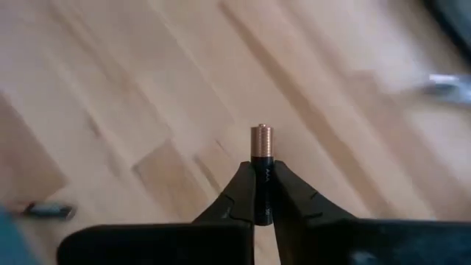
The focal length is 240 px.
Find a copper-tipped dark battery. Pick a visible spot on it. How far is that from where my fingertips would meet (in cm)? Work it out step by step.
Where the fingertips would meet: pixel (263, 173), depth ≈ 10.9 cm
Copper-tipped dark battery: pixel (262, 132), depth ≈ 10.0 cm
Forward = object depth - fingertip depth = 10.0 - 10.9 = -0.9 cm
Right of the fingertips ≈ -0.1 cm
Down from the fingertips ≈ -1.9 cm
Total distance = √(forward² + right² + down²) = √((-0.9)² + (-0.1)² + (-1.9)²) = 2.1 cm
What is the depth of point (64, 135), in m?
0.18
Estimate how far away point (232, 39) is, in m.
0.18
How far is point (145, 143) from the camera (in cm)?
17.9
